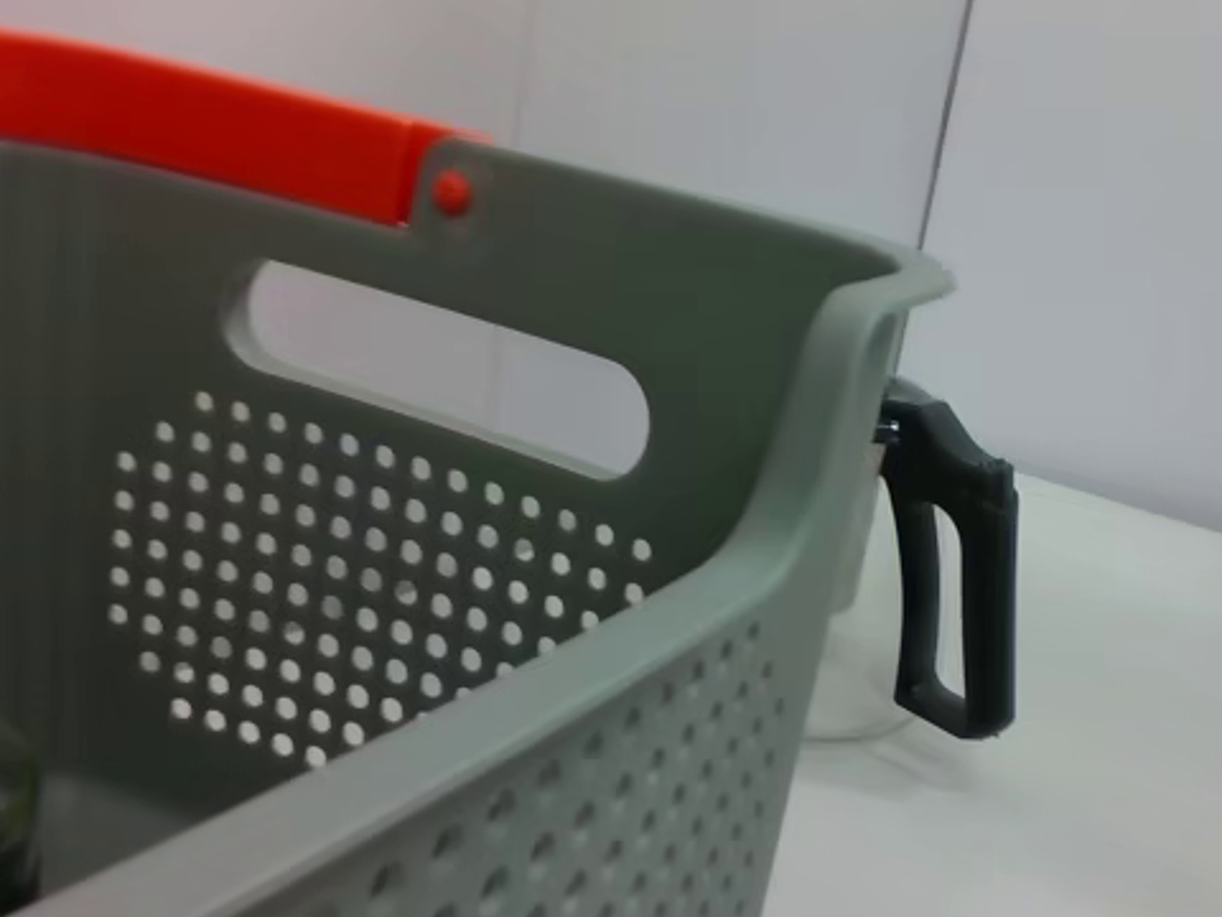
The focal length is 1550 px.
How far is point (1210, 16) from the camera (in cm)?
79.8
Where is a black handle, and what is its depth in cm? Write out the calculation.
Pixel: (935, 467)
Edge pixels: (944, 403), (964, 736)
Apparent size = sqrt((964 - 944)^2 + (736 - 403)^2) = 334 px
True size ≈ 10.8 cm
Depth = focal length * true size / apparent size = 1550 * 10.8 / 334 = 50.1 cm
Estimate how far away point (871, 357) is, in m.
0.236
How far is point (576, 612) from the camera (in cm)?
34.5
